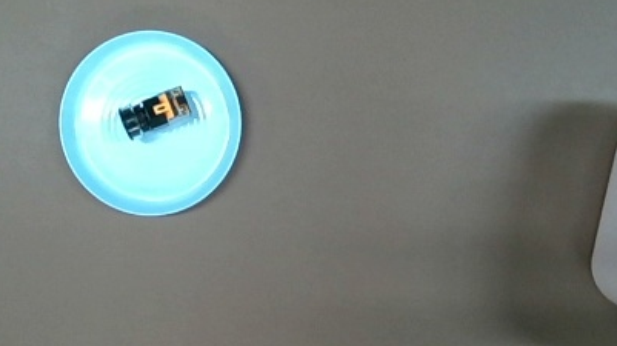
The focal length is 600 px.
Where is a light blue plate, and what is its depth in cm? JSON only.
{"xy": [160, 173], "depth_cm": 61.5}
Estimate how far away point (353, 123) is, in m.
0.609
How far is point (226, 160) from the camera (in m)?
0.604
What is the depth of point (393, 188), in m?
0.614
